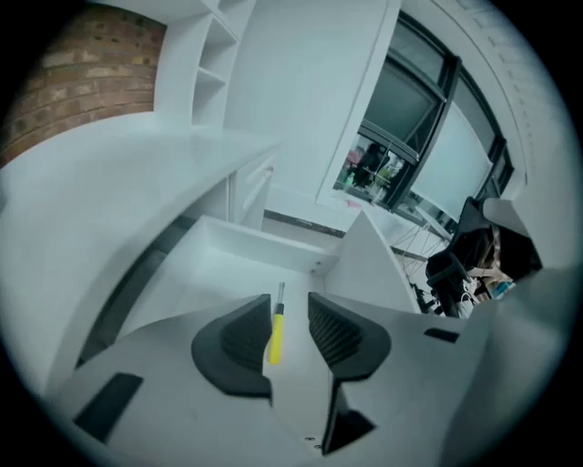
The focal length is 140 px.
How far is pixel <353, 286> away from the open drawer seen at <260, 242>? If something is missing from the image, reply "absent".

Approx. 19.1cm

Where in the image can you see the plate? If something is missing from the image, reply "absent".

absent

